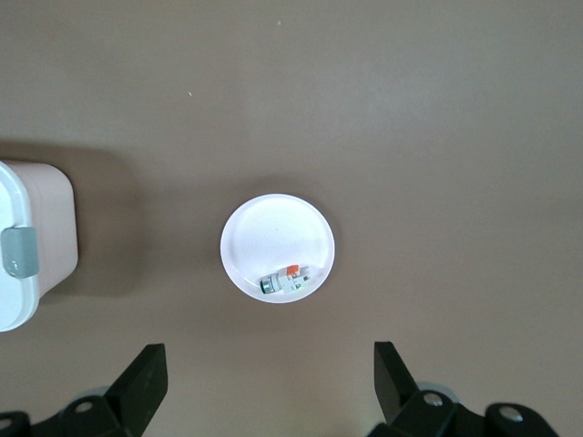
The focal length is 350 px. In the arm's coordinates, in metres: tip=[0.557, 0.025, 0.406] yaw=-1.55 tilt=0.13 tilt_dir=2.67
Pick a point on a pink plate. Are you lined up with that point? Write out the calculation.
Pink plate: at (278, 246)
Spot straight below the gripper: (299, 199)
Offset right in the image ~ -0.036 m
Offset up in the image ~ -0.078 m
Image right, in the arm's axes = (cos(yaw), sin(yaw)) = (cos(-1.55), sin(-1.55)) = (0.021, -1.000)
Image up, in the arm's axes = (-sin(yaw), cos(yaw)) = (1.000, 0.021)
Move = offset right * image right + offset up * image up = -0.036 * (0.021, -1.000) + (-0.078) * (1.000, 0.021) = (-0.079, 0.034) m
Target = tip + move = (0.557, 0.025) + (-0.079, 0.034) = (0.478, 0.059) m
Distance to move = sqrt((-0.079)**2 + 0.034**2) = 0.086 m
Lined up (within 0.02 m)? 0.086 >= 0.02, so no
